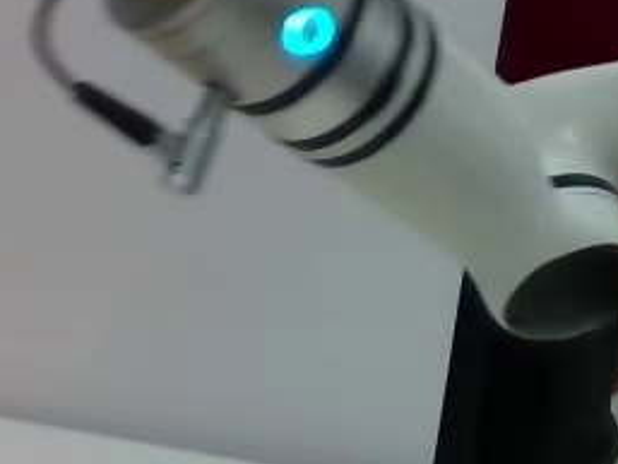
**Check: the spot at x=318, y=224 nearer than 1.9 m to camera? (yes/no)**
yes

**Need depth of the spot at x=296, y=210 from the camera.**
0.843 m

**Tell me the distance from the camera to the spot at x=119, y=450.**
0.822 m

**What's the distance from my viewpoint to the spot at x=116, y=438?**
0.866 m

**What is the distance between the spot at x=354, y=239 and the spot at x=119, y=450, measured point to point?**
0.180 m

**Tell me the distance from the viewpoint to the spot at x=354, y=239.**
0.842 m

